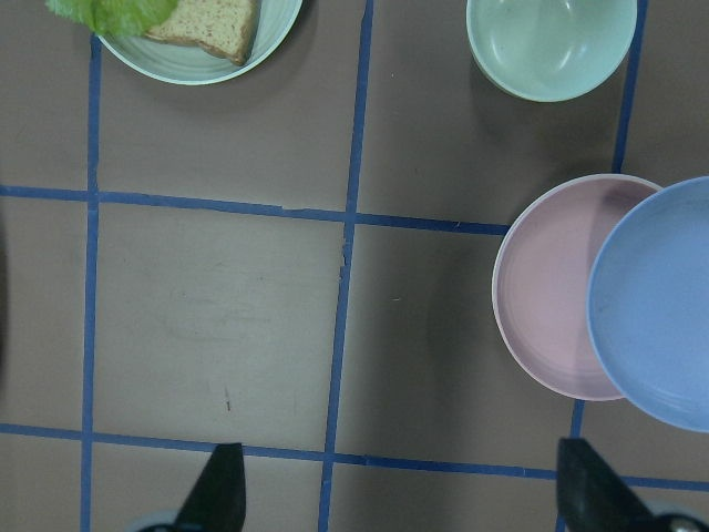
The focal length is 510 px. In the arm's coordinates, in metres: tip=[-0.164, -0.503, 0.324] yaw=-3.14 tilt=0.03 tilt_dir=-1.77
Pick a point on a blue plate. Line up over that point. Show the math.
Blue plate: pixel (648, 283)
Spot straight below the gripper: (371, 298)
Error right in the image ≈ 0.239 m
Error up in the image ≈ 0.015 m
Image right, in the arm's axes = (cos(yaw), sin(yaw)) = (cos(-3.14), sin(-3.14)) = (-1.000, -0.002)
Image up, in the arm's axes = (-sin(yaw), cos(yaw)) = (0.002, -1.000)
Move = error right × image right + error up × image up = 0.239 × (-1.000, -0.002) + 0.015 × (0.002, -1.000) = (-0.239, -0.015) m
Target = tip + move = (-0.164, -0.503) + (-0.239, -0.015) = (-0.403, -0.518) m
Length of the move = √((-0.239)² + (-0.015)²) = 0.239 m
Lined up before moving (within 0.02 m)? 0.239 ≥ 0.02, so no
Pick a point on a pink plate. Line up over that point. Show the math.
Pink plate: pixel (550, 248)
Spot straight below the gripper: (371, 298)
Error right in the image ≈ 0.168 m
Error up in the image ≈ 0.045 m
Image right, in the arm's axes = (cos(yaw), sin(yaw)) = (cos(-3.14), sin(-3.14)) = (-1.000, -0.002)
Image up, in the arm's axes = (-sin(yaw), cos(yaw)) = (0.002, -1.000)
Move = error right × image right + error up × image up = 0.168 × (-1.000, -0.002) + 0.045 × (0.002, -1.000) = (-0.168, -0.045) m
Target = tip + move = (-0.164, -0.503) + (-0.168, -0.045) = (-0.332, -0.548) m
Length of the move = √((-0.168)² + (-0.045)²) = 0.174 m
Lined up before moving (within 0.02 m)? 0.174 ≥ 0.02, so no
